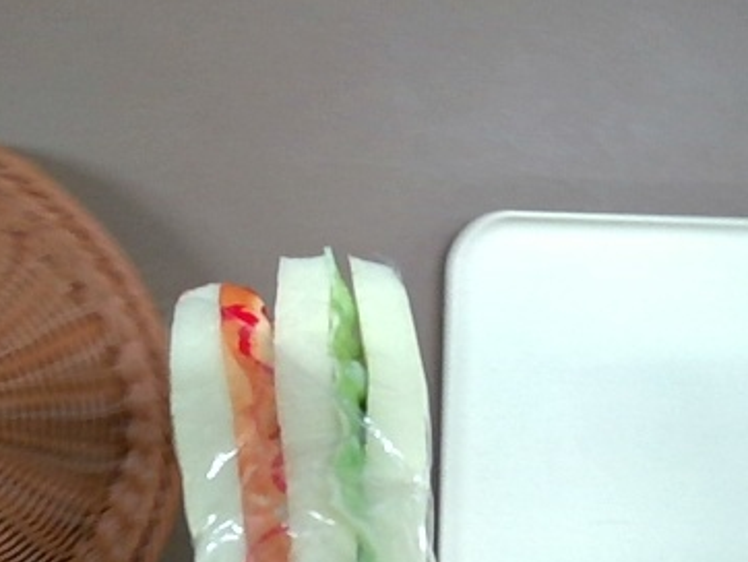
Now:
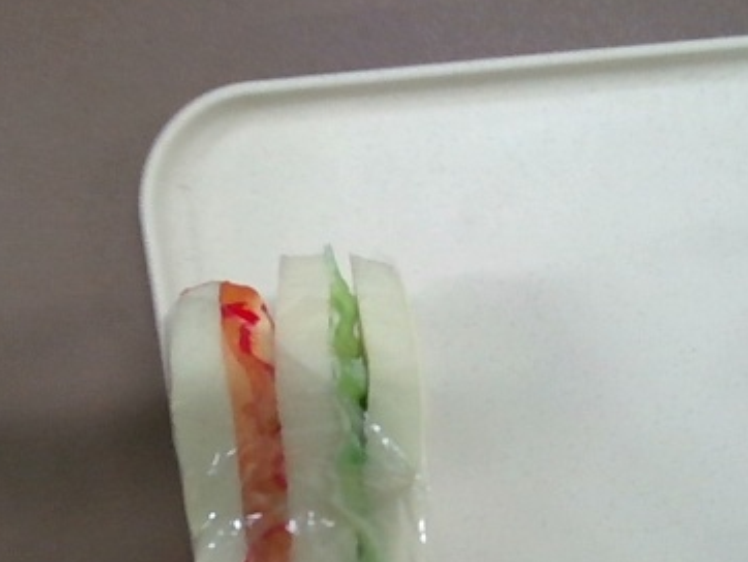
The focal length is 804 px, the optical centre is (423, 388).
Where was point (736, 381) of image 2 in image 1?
[733, 394]
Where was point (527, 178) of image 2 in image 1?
[643, 275]
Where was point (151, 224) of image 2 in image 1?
[452, 274]
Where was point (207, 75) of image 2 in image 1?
[488, 200]
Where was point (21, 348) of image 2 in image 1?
hidden
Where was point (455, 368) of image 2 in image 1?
[591, 369]
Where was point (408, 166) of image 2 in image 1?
[584, 261]
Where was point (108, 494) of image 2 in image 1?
hidden
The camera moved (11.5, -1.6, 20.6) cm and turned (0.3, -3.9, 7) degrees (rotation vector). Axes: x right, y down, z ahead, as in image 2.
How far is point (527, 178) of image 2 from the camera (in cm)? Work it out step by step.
Match in image 1: (643, 275)
Lens distortion: small
Corrected for the turn = (643, 275) rotated by (-0.3, 3.9, -7) degrees = (687, 247)
Parallax in x = 687 - 527 = 160 px
Pixels from centre = 687 - 423 = 264 px
Depth = (focal length * move right - pixels from centre * move ahead) / parallax = (804 * 11.5 - 264 * 20.6) / 160 = (9246 - 5438.4) / 160 = 3807.6 / 160 = 23.8 cm
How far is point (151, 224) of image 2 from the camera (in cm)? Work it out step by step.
Match in image 1: (452, 274)
Lens distortion: small
Corrected for the turn = (452, 274) rotated by (-0.3, 3.9, -7) degrees = (493, 272)
Parallax in x = 493 - 151 = 342 px
Pixels from centre = 493 - 423 = 70 px
Depth = (focal length * move right - pixels from centre * move ahead) / parallax = (804 * 11.5 - 70 * 20.6) / 342 = (9246 - 1442) / 342 = 7804 / 342 = 22.8 cm
